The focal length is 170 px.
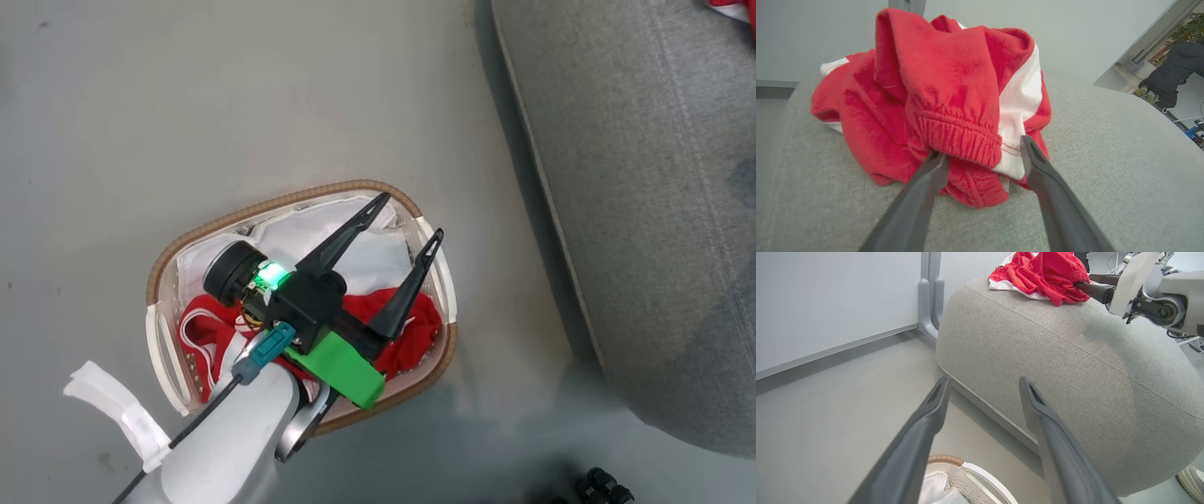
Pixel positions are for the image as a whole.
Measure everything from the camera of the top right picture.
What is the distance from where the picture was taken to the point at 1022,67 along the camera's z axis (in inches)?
4.63

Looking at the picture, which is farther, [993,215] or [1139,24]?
[1139,24]

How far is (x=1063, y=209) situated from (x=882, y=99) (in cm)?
12.4

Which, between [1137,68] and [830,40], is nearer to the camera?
[830,40]

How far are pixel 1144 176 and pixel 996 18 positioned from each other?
50.0 centimetres

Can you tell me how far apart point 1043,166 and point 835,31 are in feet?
1.738

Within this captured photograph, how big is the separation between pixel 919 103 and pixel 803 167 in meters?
0.112

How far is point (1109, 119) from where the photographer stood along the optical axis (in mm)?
319

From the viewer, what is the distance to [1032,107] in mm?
125

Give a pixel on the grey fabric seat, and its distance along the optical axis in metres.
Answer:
(1106, 157), 0.219 metres

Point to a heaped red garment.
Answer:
[951,105]

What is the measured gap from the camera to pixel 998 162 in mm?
97

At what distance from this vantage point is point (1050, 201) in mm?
68

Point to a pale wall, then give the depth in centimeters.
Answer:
(1088, 31), 64.9 centimeters

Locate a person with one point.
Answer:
(1172, 75)

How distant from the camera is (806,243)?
3.62 inches

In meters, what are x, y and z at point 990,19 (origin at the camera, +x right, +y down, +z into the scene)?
(0.030, -0.307, 0.493)

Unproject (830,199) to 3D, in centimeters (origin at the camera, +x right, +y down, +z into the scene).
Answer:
(-9.6, 4.7, 10.6)

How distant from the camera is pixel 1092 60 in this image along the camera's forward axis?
2.609 ft

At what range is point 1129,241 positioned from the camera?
5.68 inches

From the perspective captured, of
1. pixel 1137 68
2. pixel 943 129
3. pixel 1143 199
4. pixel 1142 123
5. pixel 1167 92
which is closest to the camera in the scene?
pixel 943 129
